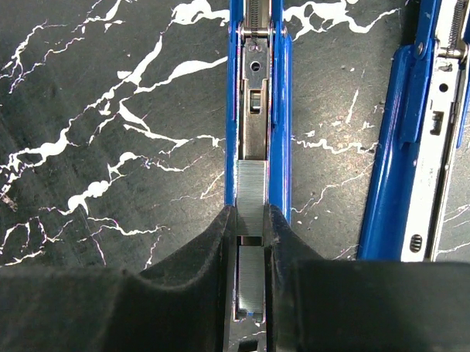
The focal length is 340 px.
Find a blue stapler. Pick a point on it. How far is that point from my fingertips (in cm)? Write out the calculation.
Where the fingertips would meet: at (250, 212), depth ≈ 14.9 cm
Blue stapler: at (432, 72), depth ≈ 14.3 cm
Ahead = object depth − fingertip depth = 14.3 − 14.9 = -0.6 cm
Right of the fingertips ≈ 7.9 cm
Down from the fingertips ≈ -6.1 cm
Distance = √(ahead² + right² + down²) = √((-0.6)² + 7.9² + (-6.1)²) = 10.0 cm
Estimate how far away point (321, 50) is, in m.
0.172
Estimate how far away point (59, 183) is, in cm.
19.2
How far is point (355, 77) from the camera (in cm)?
17.2
